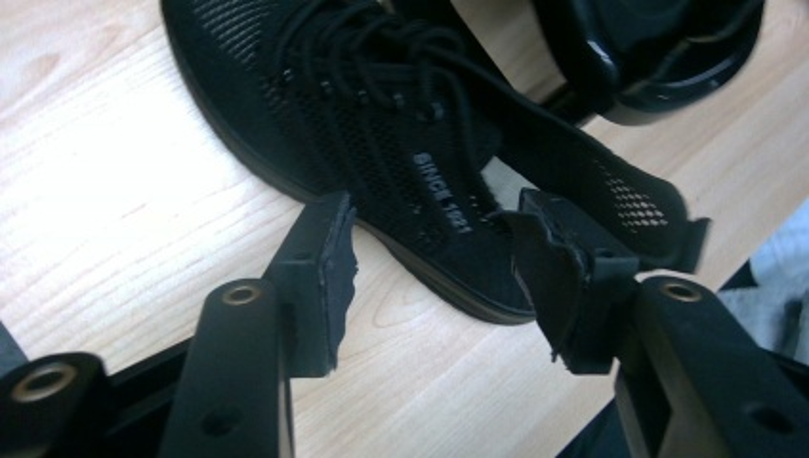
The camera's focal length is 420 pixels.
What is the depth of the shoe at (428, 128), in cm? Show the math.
Actual span: about 9.0 cm
Edge pixels: (364, 226), (472, 64)
Apparent span = sqrt((472 - 364)^2 + (226 - 64)^2) = 195 px
Distance from the camera = focal length * actual span / apparent span = 420 * 9.0 / 195 = 19.4 cm
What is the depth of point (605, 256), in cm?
8.1
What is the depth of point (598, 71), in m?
0.16
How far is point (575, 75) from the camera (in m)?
0.16
